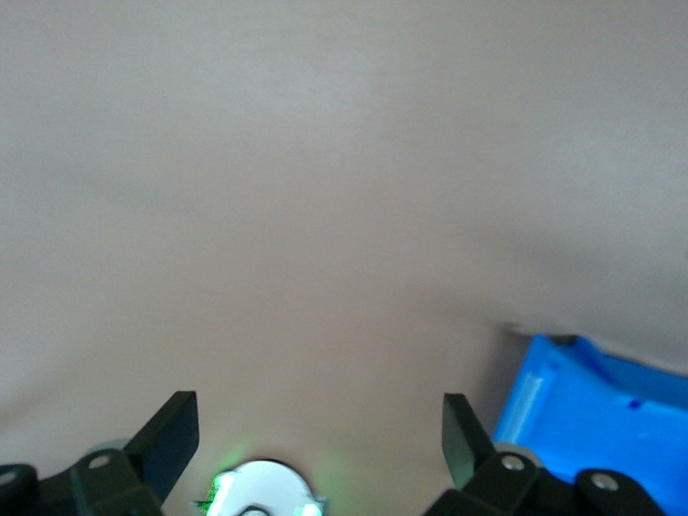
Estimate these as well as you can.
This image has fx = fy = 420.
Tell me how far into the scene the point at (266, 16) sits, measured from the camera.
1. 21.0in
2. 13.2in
1. 21.0in
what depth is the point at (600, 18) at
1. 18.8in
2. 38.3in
1. 18.8in
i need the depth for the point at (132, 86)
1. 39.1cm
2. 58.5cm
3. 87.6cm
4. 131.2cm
2. 58.5cm
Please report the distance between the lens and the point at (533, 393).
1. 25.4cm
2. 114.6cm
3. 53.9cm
3. 53.9cm
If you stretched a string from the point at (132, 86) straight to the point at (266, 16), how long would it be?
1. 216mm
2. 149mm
1. 216mm
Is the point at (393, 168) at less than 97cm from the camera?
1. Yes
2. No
1. Yes
